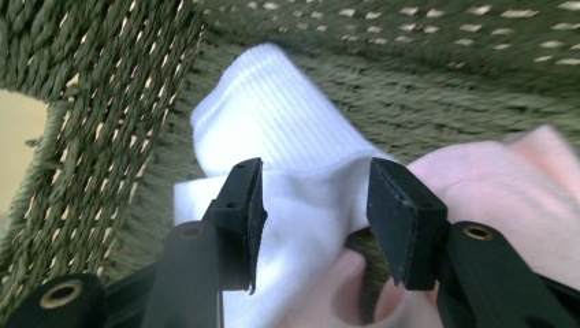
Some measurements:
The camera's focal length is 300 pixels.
Which one is closer up, point (142, 43) or point (549, 127)? -> Point (549, 127).
What distance is point (194, 110) from the camera at? Roughly is fine. -> 17cm.
From this vantage point, how far off is the pink sock at (508, 198)? Roughly is fine. -> 9cm.
Give me the depth of point (531, 110). Roughly is fine. -> 13cm.
whats closer to the camera point (159, 231) or point (96, 97) -> Point (96, 97).
Where along the depth axis is point (182, 129), counting from the camera? Roughly is fine. -> 19cm.
how far apart the pink sock at (508, 198) and point (142, 43)
Roughly is fine. -> 18cm.
